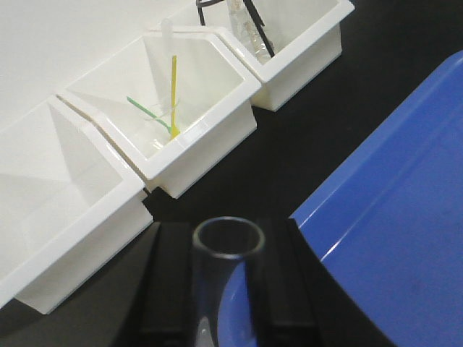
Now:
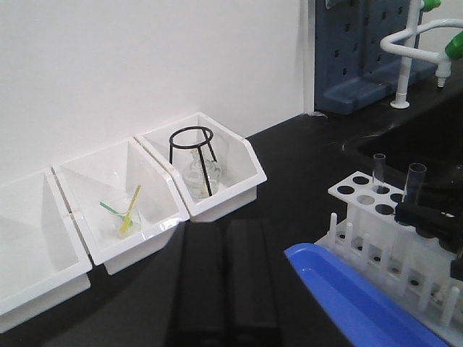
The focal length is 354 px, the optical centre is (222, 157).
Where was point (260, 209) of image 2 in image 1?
[354, 59]
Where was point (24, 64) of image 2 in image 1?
out of view
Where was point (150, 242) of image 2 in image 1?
[216, 137]
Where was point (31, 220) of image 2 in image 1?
[55, 172]
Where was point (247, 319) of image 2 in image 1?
on the gripper
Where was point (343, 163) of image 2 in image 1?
out of view
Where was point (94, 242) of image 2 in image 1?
[136, 148]
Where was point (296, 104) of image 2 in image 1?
out of view
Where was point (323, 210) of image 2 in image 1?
[452, 26]
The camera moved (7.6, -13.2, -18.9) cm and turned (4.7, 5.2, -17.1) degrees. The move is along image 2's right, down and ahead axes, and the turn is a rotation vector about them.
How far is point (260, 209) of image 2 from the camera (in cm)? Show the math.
Match in image 1: (354, 59)
Lens distortion: small
Corrected for the turn = (354, 59) rotated by (-4.7, -5.2, 17.1) degrees = (335, 128)
Shift in y = 128 − 209 = -81 px
Pixels from centre = 128 − 157 = -29 px
Depth = (focal length × move down − pixels from centre × move ahead) ÷ shift = (354 × (-13.2) − (-29) × (-18.9)) ÷ (-81) = (-4672.8 − 548.1) ÷ (-81) = -5220.9 ÷ (-81) = 64.5 cm
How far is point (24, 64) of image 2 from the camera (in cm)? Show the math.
Match in image 1: out of view, so can't triangulate
Depth ≈ 56.8 cm
